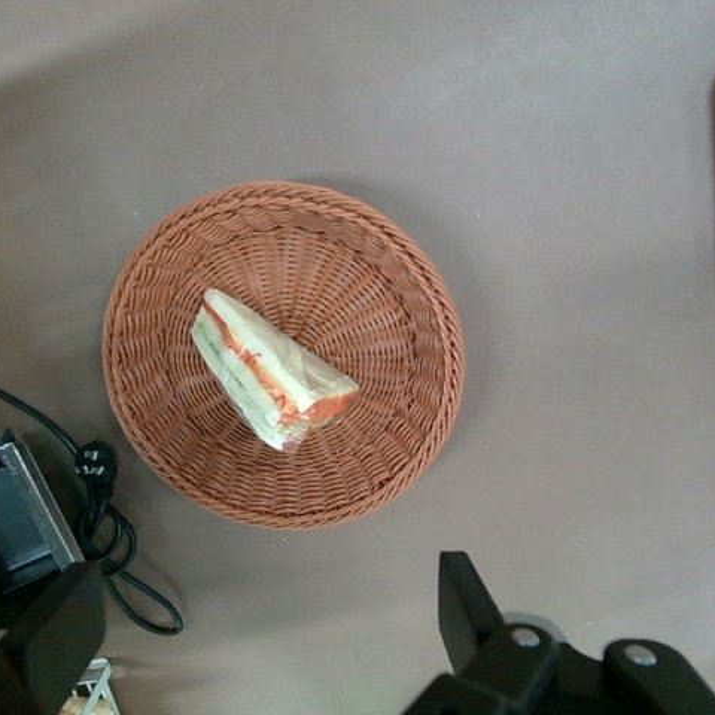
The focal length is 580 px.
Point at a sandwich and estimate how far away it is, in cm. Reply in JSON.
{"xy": [271, 371], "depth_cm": 43.2}
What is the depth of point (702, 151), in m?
0.457
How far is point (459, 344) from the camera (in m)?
0.465
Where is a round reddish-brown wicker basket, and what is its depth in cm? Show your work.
Pixel: (172, 432)
Edge pixels: (155, 228), (410, 483)
Apparent size = sqrt((410 - 155)^2 + (483 - 228)^2) = 361 px
Actual size ≈ 29.1 cm
Depth = focal length * actual size / apparent size = 580 * 29.1 / 361 = 46.8 cm
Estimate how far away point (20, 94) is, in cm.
46.2
